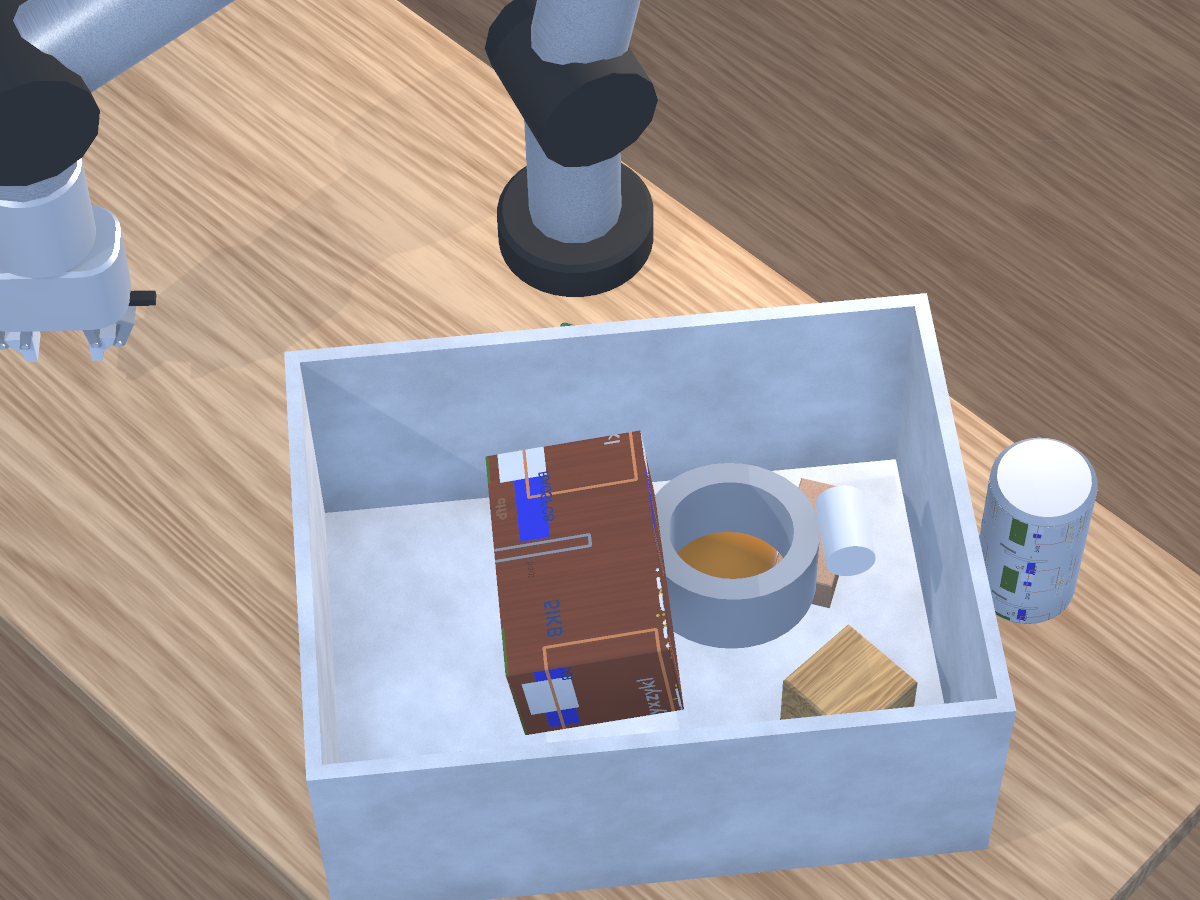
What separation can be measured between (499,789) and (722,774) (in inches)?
5.04

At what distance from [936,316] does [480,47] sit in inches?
22.71

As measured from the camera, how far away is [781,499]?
1764 mm

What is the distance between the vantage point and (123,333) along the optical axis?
73.06 inches

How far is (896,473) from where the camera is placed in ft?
6.297

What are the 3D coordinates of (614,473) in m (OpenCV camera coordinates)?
(0.009, 0.014, 1.694)

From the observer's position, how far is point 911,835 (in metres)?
1.737

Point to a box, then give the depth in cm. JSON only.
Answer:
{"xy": [582, 584], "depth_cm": 165.0}

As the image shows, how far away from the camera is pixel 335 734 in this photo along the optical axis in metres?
1.782

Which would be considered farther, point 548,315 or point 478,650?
point 548,315

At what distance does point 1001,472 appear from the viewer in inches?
69.86

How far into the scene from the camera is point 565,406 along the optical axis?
1837 mm

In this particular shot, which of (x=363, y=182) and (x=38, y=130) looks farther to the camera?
(x=363, y=182)

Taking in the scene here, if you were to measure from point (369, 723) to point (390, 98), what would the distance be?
52.7 centimetres

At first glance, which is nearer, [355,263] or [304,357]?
[304,357]

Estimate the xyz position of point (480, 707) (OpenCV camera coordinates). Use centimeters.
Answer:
(-7.5, 16.3, 182.2)

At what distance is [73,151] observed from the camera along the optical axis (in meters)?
1.688

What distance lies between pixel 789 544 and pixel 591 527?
158mm
